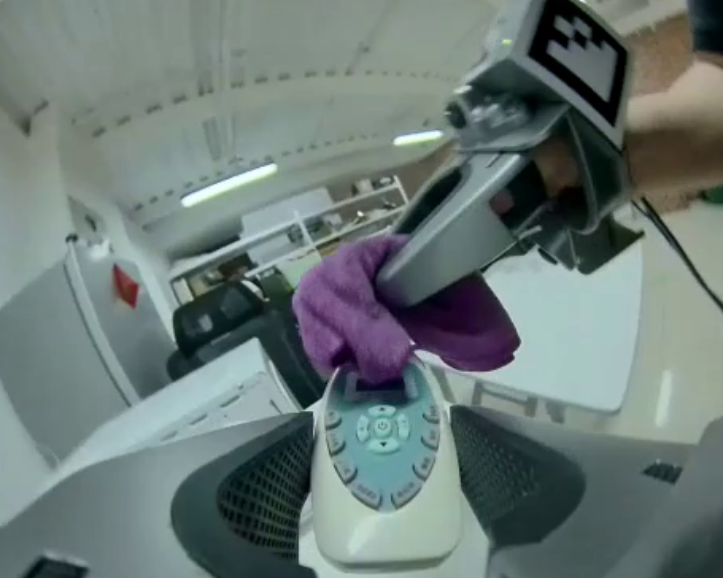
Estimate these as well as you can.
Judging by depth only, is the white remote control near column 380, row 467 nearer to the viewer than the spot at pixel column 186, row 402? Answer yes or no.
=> yes
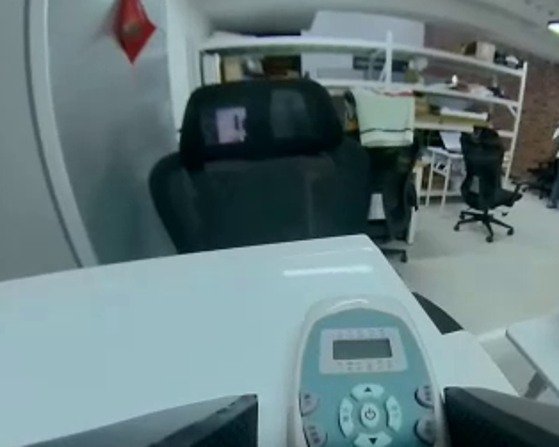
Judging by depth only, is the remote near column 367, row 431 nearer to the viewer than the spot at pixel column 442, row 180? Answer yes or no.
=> yes
